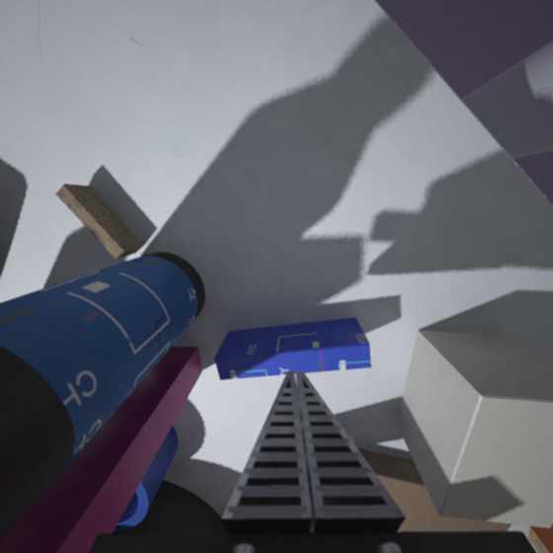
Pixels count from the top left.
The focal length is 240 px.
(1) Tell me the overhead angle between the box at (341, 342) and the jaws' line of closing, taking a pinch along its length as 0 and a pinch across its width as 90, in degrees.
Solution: 10
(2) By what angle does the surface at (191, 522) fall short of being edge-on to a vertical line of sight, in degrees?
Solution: 8
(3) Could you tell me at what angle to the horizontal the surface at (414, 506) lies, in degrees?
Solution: 0
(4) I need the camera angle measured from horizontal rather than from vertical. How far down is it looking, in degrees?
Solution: 73
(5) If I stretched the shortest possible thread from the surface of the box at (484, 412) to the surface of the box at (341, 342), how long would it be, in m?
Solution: 0.042
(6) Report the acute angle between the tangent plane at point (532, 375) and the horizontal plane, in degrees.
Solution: 90
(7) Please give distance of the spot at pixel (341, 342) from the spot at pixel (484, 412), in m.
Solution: 0.074
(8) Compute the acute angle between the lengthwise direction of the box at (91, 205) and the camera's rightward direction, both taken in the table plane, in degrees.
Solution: 53
